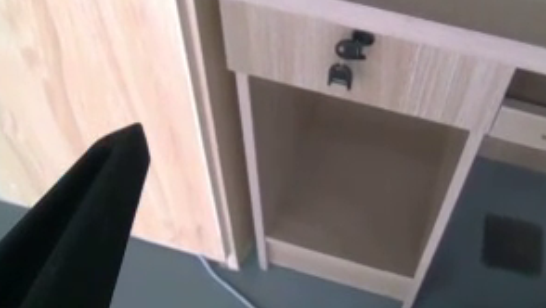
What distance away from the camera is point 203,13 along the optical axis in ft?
1.96

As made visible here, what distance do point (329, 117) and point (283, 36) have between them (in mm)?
537

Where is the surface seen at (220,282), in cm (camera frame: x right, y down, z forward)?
(-9.0, 22.7, 106.6)

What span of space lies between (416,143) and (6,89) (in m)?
0.66

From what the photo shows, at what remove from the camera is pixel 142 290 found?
3.486 feet

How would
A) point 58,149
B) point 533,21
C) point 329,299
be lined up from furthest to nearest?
point 329,299 > point 58,149 > point 533,21

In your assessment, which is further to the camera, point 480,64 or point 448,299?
point 448,299

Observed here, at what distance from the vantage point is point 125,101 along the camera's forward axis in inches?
28.12

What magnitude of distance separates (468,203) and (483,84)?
2.129 feet

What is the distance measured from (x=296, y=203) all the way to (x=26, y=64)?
467mm

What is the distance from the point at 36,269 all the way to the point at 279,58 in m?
0.51

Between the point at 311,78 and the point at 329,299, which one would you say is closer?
the point at 311,78

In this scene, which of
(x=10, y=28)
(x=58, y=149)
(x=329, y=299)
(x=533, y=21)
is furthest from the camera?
(x=329, y=299)

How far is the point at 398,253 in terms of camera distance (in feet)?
3.11

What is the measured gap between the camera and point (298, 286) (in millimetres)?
1056

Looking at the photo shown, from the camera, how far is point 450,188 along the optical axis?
712 mm

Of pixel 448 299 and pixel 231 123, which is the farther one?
pixel 448 299

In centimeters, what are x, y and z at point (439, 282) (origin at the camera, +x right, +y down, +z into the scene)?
(29.7, 23.0, 105.2)

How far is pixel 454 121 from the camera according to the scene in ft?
1.96

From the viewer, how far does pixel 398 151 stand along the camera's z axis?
3.466 feet

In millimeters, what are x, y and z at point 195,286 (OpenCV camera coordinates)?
(-131, 232, 1063)

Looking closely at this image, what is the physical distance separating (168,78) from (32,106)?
224 millimetres

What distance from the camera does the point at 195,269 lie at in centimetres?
108.1
